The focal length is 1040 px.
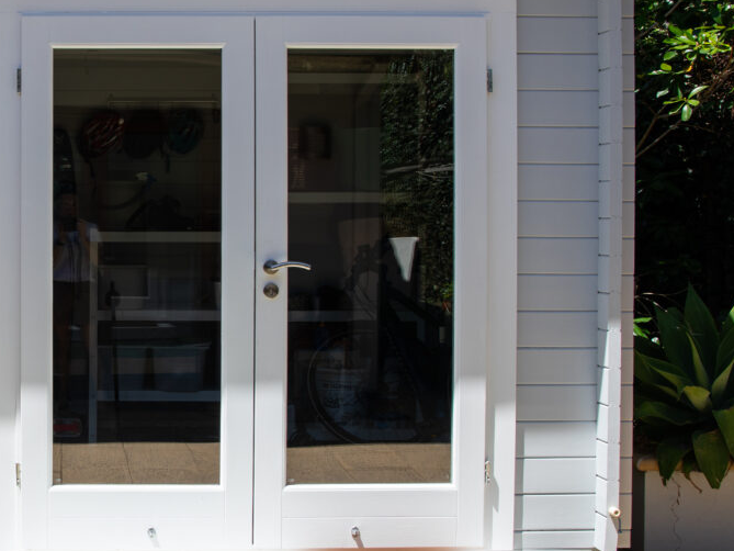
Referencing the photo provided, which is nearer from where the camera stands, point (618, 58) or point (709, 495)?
point (618, 58)

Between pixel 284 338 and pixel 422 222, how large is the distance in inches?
22.7

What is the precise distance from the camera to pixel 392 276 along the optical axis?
10.9 ft

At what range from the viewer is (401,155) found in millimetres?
3327

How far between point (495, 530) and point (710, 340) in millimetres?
1370

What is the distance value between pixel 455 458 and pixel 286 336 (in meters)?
0.67

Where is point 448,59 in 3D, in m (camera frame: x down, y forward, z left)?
(-0.69, 3.35, -0.26)

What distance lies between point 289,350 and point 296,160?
1.97ft

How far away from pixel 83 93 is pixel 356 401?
129cm

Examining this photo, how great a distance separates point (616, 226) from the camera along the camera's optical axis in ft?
10.9

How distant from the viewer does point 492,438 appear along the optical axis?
3348 mm

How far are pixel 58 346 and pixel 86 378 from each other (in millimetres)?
131

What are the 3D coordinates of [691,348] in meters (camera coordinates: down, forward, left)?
(0.28, 4.03, -1.26)

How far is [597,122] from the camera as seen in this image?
134 inches

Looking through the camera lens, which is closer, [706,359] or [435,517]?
[435,517]

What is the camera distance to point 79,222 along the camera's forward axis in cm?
325

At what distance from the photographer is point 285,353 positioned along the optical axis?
327 centimetres

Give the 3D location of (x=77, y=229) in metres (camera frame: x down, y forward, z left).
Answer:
(-0.14, 3.25, 0.91)

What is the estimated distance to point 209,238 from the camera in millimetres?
3274

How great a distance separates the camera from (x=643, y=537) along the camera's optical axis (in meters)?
4.04

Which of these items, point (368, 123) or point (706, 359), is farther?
point (706, 359)
